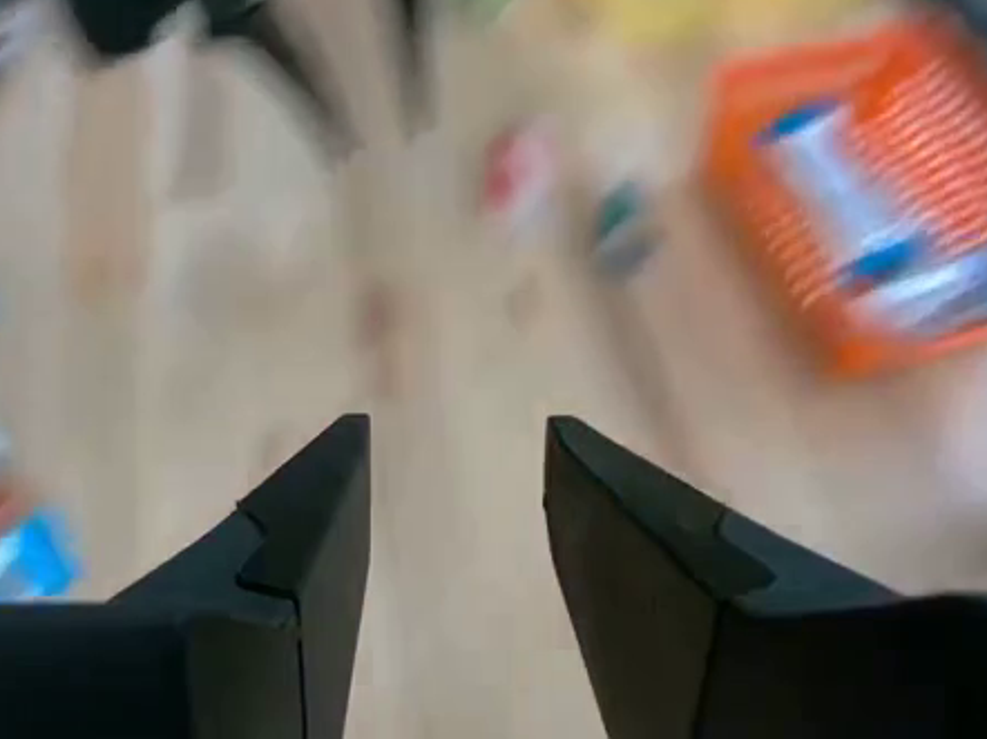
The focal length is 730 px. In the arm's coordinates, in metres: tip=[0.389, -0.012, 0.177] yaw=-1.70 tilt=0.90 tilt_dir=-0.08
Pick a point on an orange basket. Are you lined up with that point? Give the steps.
Orange basket: at (961, 148)
Spot straight below the gripper: (463, 640)
Error right in the picture ~ 0.230 m
Error up in the picture ~ 0.198 m
Picture right, in the arm's axes = (cos(yaw), sin(yaw)) = (cos(-1.70), sin(-1.70)) = (-0.129, -0.992)
Picture up, in the arm's axes = (-sin(yaw), cos(yaw)) = (0.992, -0.129)
Move = error right * picture right + error up * picture up = 0.230 * (-0.129, -0.992) + 0.198 * (0.992, -0.129) = (0.167, -0.254) m
Goal = tip + move = (0.389, -0.012) + (0.167, -0.254) = (0.556, -0.266) m
Distance to move = sqrt(0.167**2 + (-0.254)**2) = 0.304 m
Lined up (within 0.02 m)? 0.304 >= 0.02, so no
